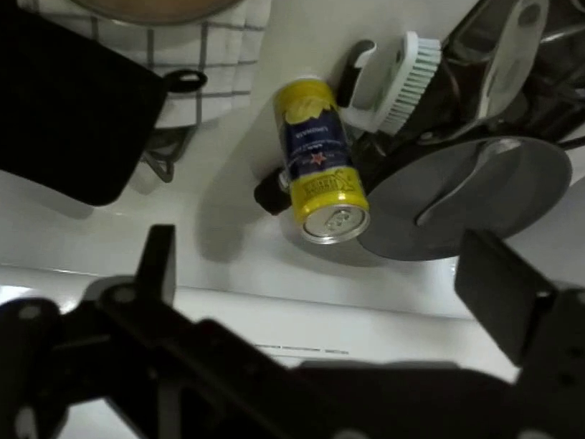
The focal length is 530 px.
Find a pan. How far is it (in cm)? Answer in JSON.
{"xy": [508, 198], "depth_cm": 55.5}
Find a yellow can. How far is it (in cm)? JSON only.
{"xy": [322, 147], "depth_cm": 42.0}
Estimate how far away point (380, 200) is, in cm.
56.7
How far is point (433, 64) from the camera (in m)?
0.427
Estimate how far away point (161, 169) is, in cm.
53.9
